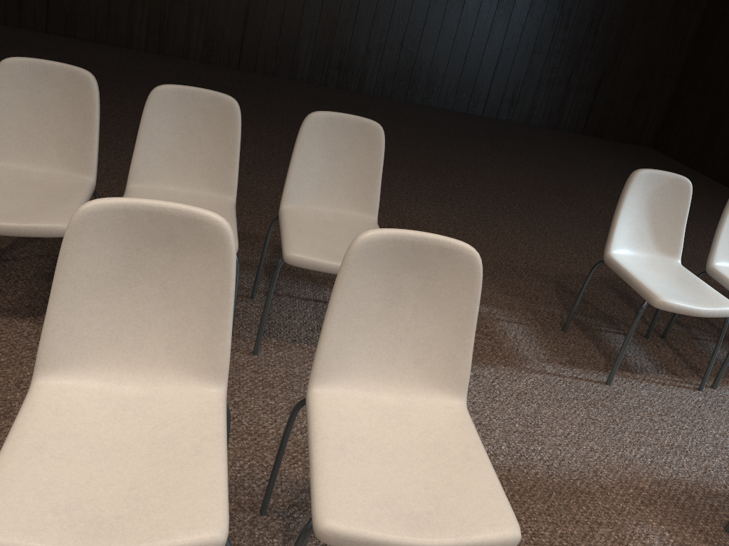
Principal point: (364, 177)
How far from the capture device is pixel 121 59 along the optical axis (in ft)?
21.8

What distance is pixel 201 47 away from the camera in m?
7.35

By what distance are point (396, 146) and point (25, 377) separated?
415 cm

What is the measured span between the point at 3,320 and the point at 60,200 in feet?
1.63

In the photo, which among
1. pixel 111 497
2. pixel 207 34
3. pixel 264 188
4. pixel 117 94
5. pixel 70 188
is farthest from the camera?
pixel 207 34

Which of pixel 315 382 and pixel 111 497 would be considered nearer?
pixel 111 497

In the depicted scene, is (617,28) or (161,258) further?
(617,28)

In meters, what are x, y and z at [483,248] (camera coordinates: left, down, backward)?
(-0.75, 0.46, -3.97)

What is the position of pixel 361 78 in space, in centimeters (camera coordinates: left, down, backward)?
(4, -123, -781)

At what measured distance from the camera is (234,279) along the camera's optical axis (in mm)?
1482

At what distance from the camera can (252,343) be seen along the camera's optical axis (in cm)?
250

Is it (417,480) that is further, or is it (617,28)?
(617,28)

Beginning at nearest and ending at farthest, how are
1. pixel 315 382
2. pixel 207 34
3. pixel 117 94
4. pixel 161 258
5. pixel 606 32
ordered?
pixel 161 258 → pixel 315 382 → pixel 117 94 → pixel 207 34 → pixel 606 32

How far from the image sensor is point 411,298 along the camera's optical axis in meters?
1.65

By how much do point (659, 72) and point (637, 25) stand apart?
2.55 feet

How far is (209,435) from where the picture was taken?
137 centimetres

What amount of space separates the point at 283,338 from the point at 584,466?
1.24 metres

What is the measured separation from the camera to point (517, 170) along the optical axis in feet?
19.6

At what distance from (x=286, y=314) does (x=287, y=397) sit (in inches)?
21.2

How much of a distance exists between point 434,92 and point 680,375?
5450mm

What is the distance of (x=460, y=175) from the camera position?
539 cm

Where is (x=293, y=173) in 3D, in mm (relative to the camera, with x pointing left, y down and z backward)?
(299, -12, -2631)

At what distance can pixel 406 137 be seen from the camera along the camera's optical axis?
624 cm
